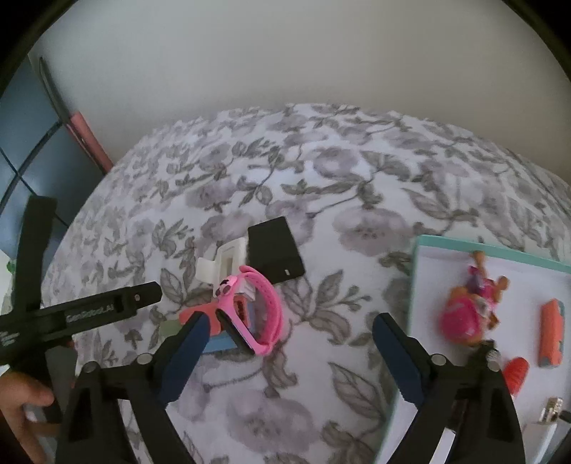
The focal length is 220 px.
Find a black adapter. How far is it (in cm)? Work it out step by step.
Location: (275, 246)
Edge pixels: (259, 223), (281, 282)
Size in the image = √((281 - 259)² + (282 - 223)²) = 63 px
Physical size ≈ 5.7 cm
Depth = focal length · physical size / size in the image = 220 · 5.7 / 63 = 19.9 cm
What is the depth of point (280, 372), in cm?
15.4
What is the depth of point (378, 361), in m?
0.142
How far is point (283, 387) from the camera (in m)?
0.147
